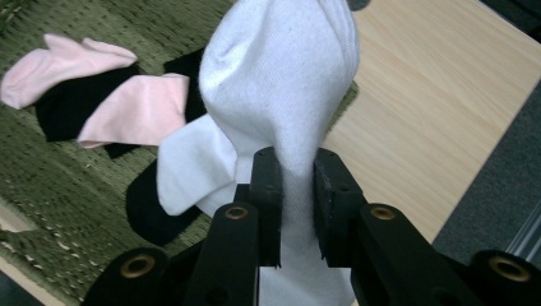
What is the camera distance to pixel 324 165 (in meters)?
0.093

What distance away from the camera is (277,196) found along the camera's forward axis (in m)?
0.078

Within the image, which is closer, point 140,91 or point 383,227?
point 383,227

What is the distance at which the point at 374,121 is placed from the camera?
0.332 m

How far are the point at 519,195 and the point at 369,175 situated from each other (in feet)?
3.309

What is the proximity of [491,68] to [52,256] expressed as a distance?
0.503m

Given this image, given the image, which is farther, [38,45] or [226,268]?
[38,45]

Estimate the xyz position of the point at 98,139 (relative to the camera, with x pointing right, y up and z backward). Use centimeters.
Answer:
(-17.6, 1.4, -28.3)

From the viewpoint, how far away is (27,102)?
0.312 m

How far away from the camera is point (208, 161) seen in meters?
0.293

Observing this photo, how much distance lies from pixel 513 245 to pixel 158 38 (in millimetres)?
1251

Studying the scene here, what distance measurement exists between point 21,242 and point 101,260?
68mm

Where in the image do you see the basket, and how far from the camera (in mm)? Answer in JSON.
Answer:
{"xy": [51, 172], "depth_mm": 319}

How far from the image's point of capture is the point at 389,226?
0.219 feet

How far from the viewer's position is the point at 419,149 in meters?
0.330

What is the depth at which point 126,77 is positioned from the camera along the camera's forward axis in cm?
31.8

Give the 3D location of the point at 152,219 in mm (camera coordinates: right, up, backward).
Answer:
(-131, -75, -307)

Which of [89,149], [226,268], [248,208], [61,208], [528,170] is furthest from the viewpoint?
[528,170]
